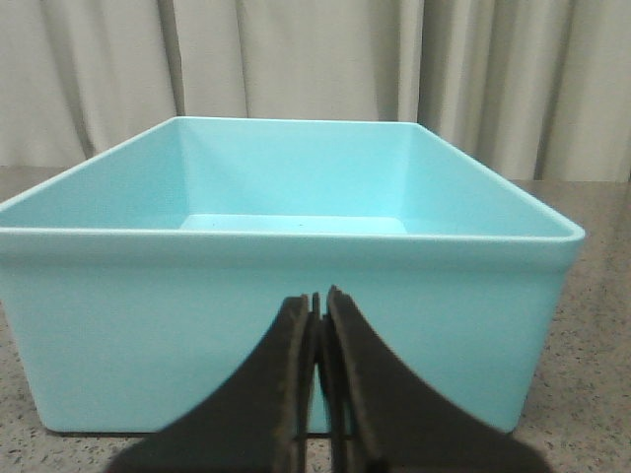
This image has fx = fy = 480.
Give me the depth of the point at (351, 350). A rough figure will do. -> 0.09 metres
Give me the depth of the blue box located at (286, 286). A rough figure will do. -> 0.19 metres
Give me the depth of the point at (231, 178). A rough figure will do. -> 0.50 metres
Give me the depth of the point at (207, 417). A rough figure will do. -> 0.07 metres
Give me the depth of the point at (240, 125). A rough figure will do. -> 0.48 metres
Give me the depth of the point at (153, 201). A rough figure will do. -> 0.40 metres
